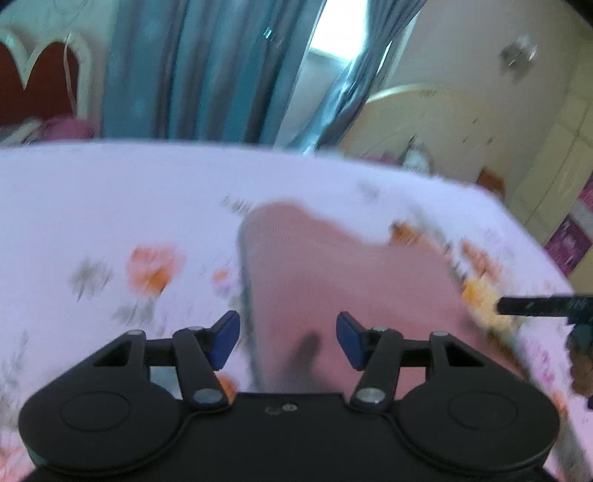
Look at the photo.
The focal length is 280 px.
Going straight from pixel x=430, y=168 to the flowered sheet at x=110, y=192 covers 148.8 cm.
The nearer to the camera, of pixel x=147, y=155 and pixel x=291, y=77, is pixel x=147, y=155.
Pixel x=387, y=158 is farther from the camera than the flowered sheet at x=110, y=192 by 112.6 cm.
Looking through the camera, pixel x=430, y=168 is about 131.7 cm away.
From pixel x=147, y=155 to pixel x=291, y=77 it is 85.9 cm.
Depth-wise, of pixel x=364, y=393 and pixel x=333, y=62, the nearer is pixel x=364, y=393.
